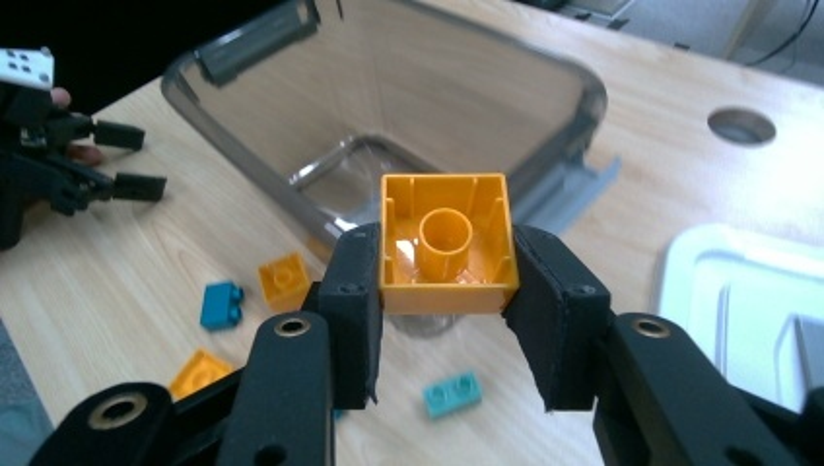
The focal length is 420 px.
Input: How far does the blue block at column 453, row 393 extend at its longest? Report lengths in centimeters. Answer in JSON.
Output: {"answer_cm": 3.0}
